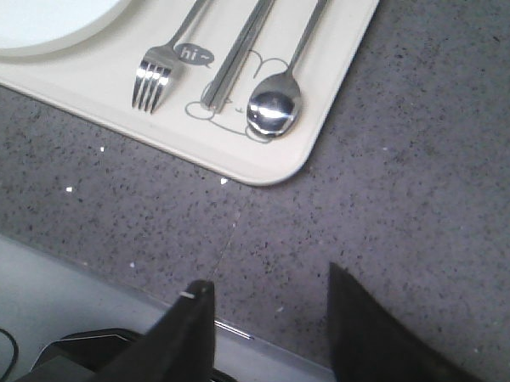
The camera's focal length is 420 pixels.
Operator: How far the fingers are from the fork at x=161, y=58? A rough figure will do.
Robot: 236mm
Operator: quick check: the thin shiny utensil handle at x=312, y=23 left or right of the tool tip
Robot: Right
Operator: Before grasping the white plate at x=32, y=27, does the gripper need to go left?
Robot: Yes
Operator: Along the tool's pointing axis, how far past the tip is the thin shiny utensil handle at x=312, y=23? A rough figure will do.
Robot: 255mm
Operator: how far ahead of the gripper tips is the white plate at x=32, y=27 along its axis
A rough figure will do.
Robot: 249mm
Operator: in gripper frame, up/down to the white plate at x=32, y=27? A rough figure will do.
Robot: Up by 77mm
